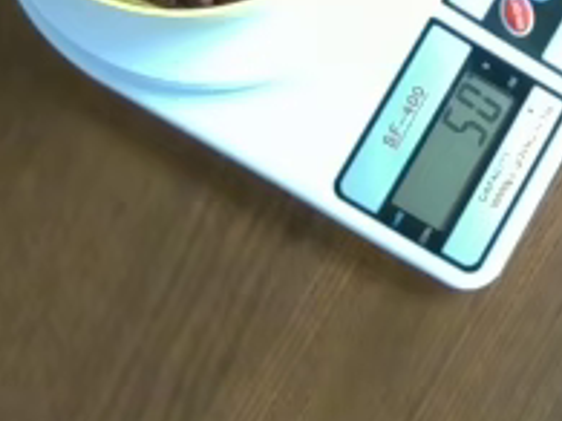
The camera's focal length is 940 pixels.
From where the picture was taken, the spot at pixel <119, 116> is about 341 millimeters away.
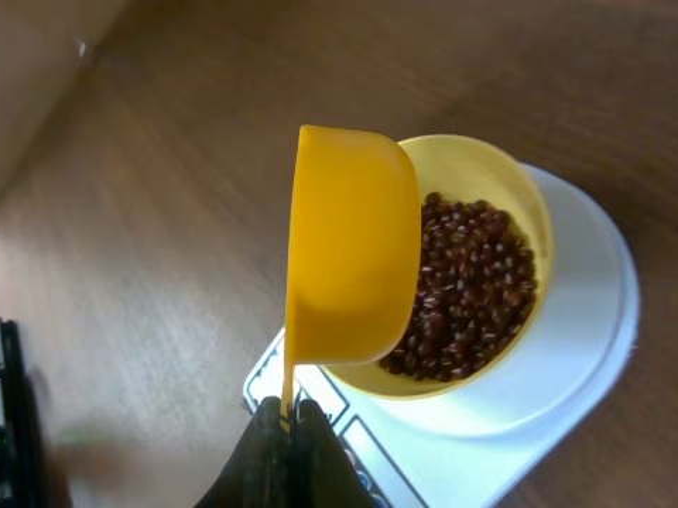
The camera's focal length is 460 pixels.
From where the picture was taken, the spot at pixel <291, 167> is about 387 millimeters away.
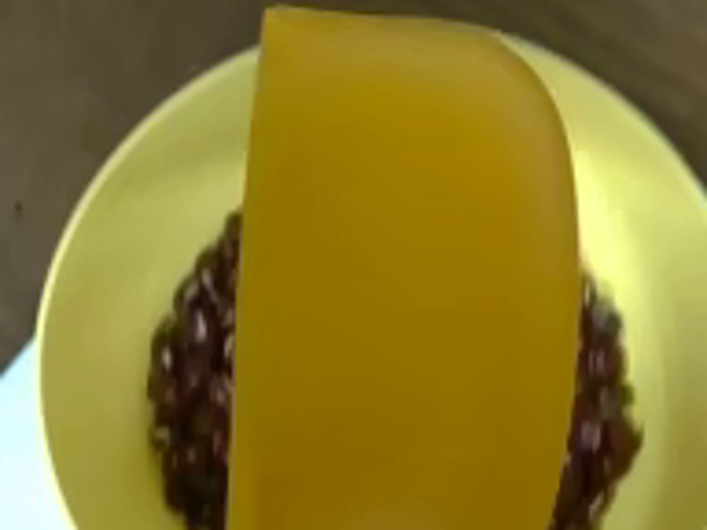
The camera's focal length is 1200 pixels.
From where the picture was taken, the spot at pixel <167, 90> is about 308 millimeters away.
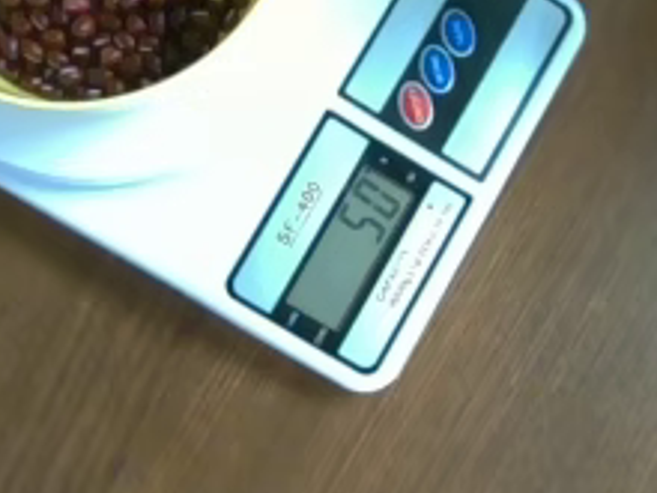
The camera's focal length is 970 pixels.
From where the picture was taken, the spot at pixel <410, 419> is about 323 millimeters away.
